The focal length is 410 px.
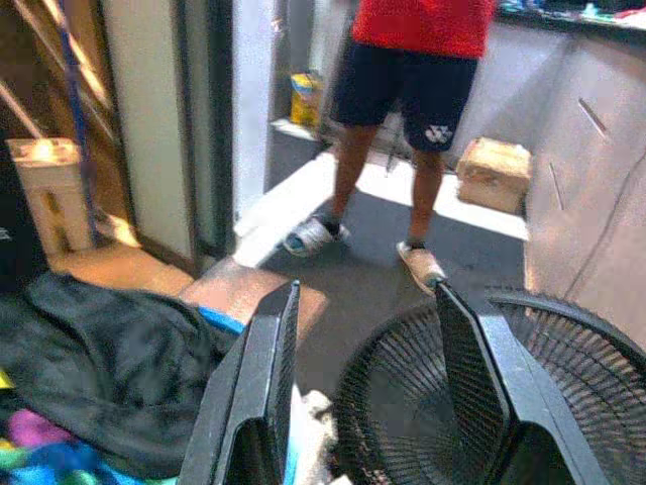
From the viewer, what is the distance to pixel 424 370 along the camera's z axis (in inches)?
16.92

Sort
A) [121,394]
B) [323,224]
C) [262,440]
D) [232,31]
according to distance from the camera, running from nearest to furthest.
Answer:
[262,440] < [121,394] < [232,31] < [323,224]

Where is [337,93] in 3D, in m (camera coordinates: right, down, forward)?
(0.052, -0.437, 1.218)

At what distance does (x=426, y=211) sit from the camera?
4.429 ft

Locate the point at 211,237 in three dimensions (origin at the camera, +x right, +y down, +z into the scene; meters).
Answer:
(-0.346, -0.008, 1.309)

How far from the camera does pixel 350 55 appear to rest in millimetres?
1146

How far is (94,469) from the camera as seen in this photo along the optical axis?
0.953 ft

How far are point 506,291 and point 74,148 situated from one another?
4.403 ft

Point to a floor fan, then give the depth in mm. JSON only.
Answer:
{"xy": [464, 395], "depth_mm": 90}

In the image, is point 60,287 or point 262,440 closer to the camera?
point 262,440

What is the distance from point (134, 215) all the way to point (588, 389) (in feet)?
4.116

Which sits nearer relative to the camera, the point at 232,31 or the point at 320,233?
the point at 232,31

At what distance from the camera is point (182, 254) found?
4.100ft

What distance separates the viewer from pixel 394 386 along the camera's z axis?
1.467 feet

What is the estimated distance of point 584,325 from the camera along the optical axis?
14.26 inches

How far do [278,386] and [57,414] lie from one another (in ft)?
0.969

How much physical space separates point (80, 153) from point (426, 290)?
1164mm

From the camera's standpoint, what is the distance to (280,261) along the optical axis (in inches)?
54.56
